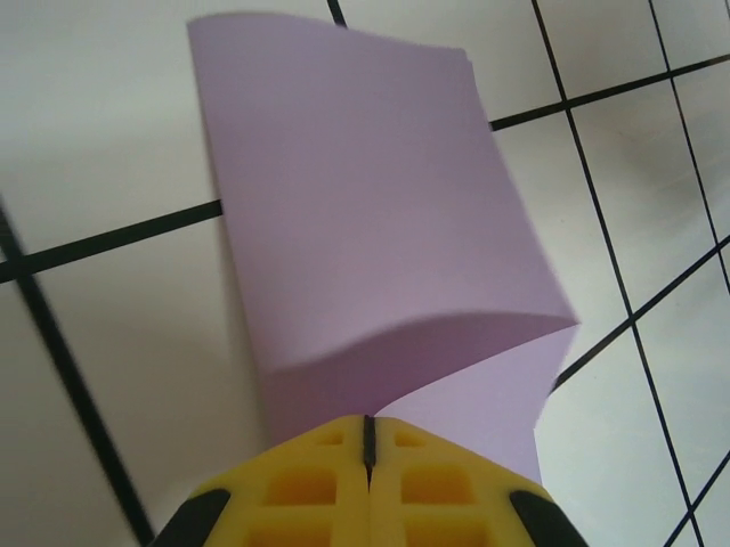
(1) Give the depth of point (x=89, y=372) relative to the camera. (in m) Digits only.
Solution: 0.097
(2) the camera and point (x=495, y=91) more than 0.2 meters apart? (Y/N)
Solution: N
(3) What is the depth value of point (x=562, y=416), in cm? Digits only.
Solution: 17.4
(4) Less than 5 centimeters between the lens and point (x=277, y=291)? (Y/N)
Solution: N
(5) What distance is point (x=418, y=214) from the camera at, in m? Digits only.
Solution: 0.146
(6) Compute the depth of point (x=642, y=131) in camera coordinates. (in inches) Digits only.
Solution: 8.7
